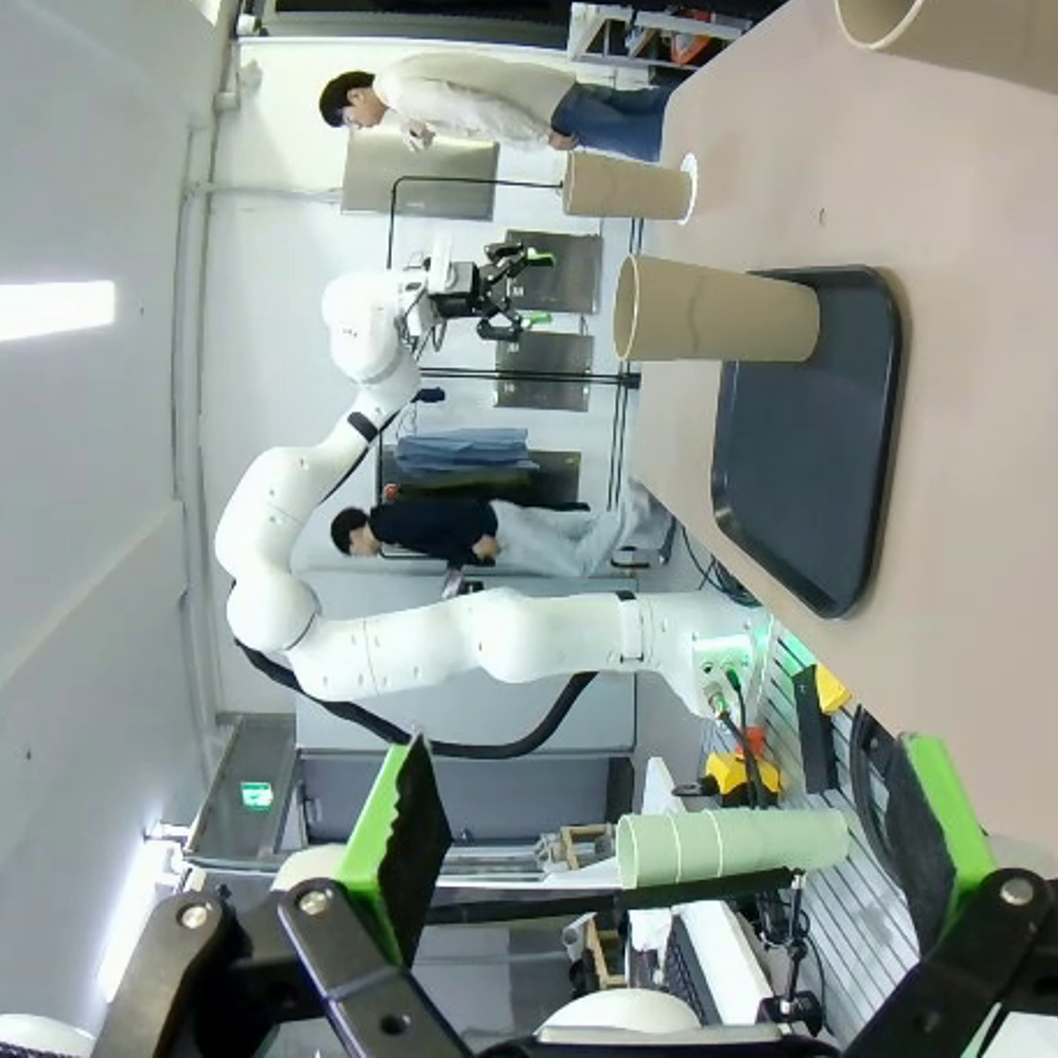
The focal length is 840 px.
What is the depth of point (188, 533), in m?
3.963
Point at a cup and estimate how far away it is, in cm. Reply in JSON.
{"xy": [677, 311], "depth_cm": 62.3}
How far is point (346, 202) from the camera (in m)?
3.900
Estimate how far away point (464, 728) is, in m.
4.573
